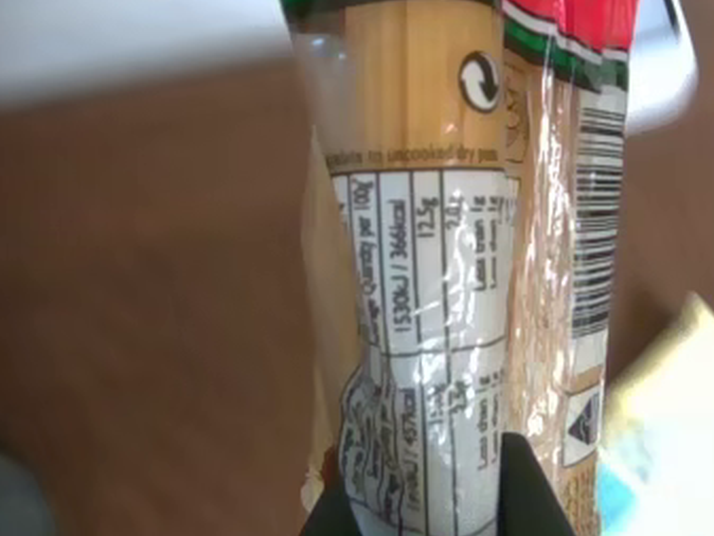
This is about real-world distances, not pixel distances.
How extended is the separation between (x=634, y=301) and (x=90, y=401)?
39.8 centimetres

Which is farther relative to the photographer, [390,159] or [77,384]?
[77,384]

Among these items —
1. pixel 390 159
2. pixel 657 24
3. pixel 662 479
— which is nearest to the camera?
pixel 390 159

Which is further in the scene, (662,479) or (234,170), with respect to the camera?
(234,170)

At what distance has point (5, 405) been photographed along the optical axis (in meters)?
0.509

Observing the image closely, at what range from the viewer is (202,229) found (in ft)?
1.768

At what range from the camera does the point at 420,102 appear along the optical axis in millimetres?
64

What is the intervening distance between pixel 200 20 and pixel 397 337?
21.88 inches

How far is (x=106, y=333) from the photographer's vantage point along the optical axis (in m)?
0.520

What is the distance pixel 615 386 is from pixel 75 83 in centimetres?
48.6

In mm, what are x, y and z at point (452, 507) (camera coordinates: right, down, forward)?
(9, 23, 68)

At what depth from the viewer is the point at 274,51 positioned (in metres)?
0.582

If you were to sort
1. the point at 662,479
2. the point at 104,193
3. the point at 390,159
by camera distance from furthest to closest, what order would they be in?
the point at 104,193 > the point at 662,479 > the point at 390,159

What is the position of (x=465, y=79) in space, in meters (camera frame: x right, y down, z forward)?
(0.011, -0.018, 0.066)

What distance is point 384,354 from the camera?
67 millimetres

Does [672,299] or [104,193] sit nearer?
[672,299]

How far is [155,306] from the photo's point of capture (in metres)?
0.523

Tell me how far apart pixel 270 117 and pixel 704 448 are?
40.4cm

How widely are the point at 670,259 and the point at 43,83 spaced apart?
52.1 cm

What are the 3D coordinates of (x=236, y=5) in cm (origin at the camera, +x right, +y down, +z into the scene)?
(-9.6, -21.1, 55.7)

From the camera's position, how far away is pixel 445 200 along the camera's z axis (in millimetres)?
65

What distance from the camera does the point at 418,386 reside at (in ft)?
0.220

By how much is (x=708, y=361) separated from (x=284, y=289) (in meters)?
0.304
